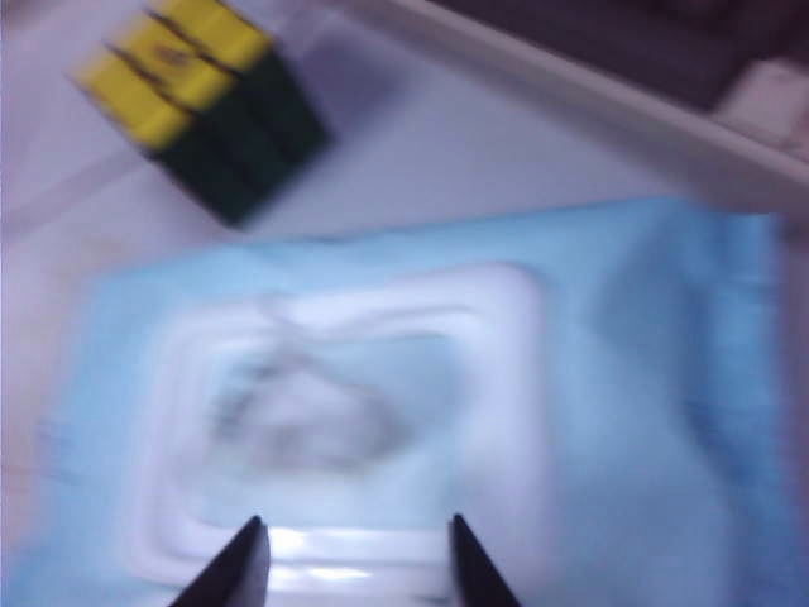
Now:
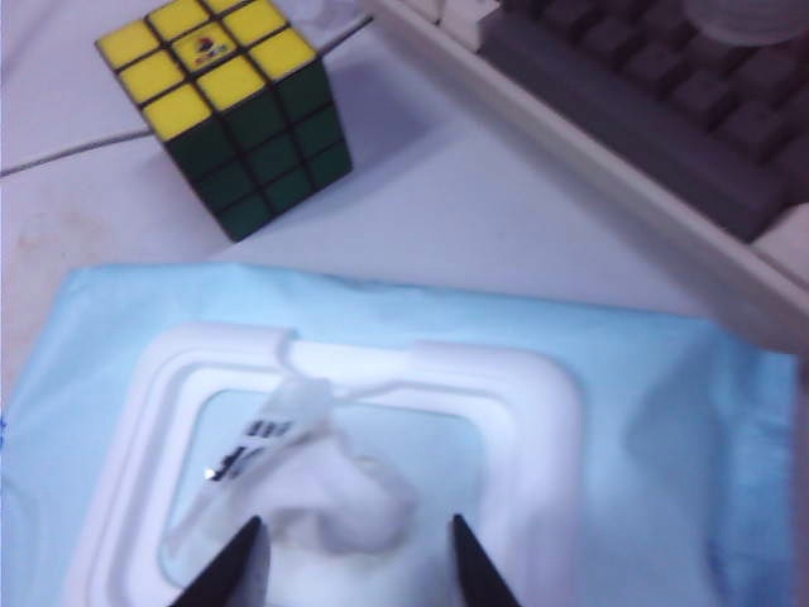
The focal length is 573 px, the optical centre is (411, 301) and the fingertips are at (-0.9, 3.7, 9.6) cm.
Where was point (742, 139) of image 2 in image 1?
[689, 13]
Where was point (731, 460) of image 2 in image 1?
[708, 325]
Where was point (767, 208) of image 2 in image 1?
[724, 72]
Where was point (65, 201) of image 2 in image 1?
[83, 230]
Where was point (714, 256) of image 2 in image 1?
[676, 133]
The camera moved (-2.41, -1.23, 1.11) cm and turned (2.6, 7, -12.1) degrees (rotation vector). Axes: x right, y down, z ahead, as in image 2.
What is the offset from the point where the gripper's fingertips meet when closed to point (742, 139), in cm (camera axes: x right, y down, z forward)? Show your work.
Same point in image 1: (689, 13)
Lens distortion: small
Without the rotation = (689, 13) rotated by (-2.6, -7, 12.1) degrees = (650, 112)
Parallax in x = 650 - 742 = -92 px
Pixels from centre = 650 - 411 = 239 px
Depth = (focal length · move right - pixels from centre · move ahead) / parallax = (573 · (-2.41) - 239 · 1.11) / (-92) = (-1380.93 - 265.29) / (-92) = -1646.22 / (-92) = 17.9 cm
Right of the camera = (x - centre x) · depth / focal length = (742 - 411) · 17.9 / 573 = 10.3 cm
Down from the camera = (y - centre y) · depth / focal length = (139 - 301) · 17.9 / 573 = -5.1 cm
Offset = (right, down, depth) - fingertips = (10.3, -5.1, 17.9) - (-0.9, 3.7, 9.6) = (11.2, -8.8, 8.3) cm
Between the fingers? no
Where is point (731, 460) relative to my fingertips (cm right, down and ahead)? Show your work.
Same point in image 1: (708, 325)
Lens distortion: small
Without the rotation = (708, 325) rotated by (-2.6, -7, 12.1) degrees = (612, 401)
Parallax in x = 612 - 731 = -119 px
Pixels from centre = 612 - 411 = 201 px
Depth = (focal length · move right - pixels from centre · move ahead) / parallax = (573 · (-2.41) - 201 · 1.11) / (-119) = (-1380.93 - 223.11) / (-119) = -1604.04 / (-119) = 13.5 cm
Right of the camera = (x - centre x) · depth / focal length = (731 - 411) · 13.5 / 573 = 7.5 cm
Down from the camera = (y - centre y) · depth / focal length = (460 - 301) · 13.5 / 573 = 3.7 cm
Offset = (right, down, depth) - fingertips = (7.5, 3.7, 13.5) - (-0.9, 3.7, 9.6) = (8.4, 0.0, 3.9) cm
Between the fingers? no
